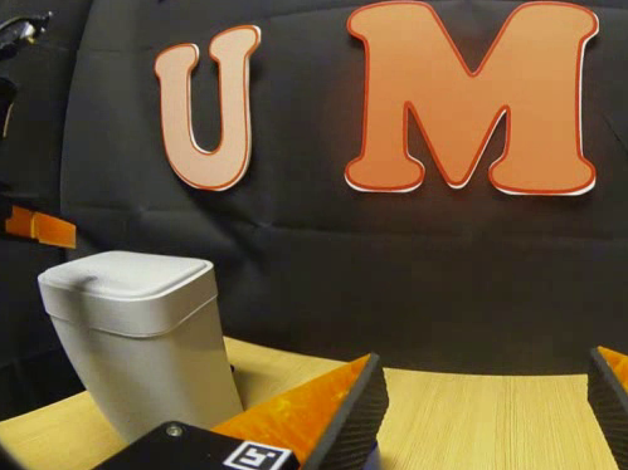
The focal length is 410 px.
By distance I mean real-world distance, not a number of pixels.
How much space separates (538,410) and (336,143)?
24.16 inches

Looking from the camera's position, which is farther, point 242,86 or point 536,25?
point 242,86

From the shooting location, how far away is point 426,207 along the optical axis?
0.613 m

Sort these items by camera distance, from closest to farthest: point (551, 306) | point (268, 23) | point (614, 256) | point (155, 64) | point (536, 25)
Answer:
point (536, 25) → point (614, 256) → point (551, 306) → point (268, 23) → point (155, 64)

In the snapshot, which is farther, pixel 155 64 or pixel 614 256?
pixel 155 64

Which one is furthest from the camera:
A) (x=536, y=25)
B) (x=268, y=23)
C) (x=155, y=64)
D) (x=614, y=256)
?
(x=155, y=64)

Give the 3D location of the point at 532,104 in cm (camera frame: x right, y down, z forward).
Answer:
(30.3, -21.1, 48.1)

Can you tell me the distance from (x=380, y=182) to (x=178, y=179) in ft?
1.507

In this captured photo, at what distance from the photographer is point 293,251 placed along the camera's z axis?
0.750 metres

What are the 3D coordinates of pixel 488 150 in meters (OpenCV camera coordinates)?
(0.253, -0.141, 0.535)

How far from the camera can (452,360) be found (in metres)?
0.705

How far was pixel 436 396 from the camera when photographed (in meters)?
0.655

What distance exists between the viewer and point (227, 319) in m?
0.908

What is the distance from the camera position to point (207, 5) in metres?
0.716

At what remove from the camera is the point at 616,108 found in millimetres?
428

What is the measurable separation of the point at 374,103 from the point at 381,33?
0.131 meters

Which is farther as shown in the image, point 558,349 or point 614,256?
point 558,349

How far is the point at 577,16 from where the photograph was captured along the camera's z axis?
1.341ft

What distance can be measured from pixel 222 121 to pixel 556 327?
0.738m

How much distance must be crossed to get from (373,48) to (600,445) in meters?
0.788

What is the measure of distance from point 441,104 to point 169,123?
1.889ft

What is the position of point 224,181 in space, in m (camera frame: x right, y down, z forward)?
(-0.176, -0.107, 0.760)

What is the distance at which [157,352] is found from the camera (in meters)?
0.472
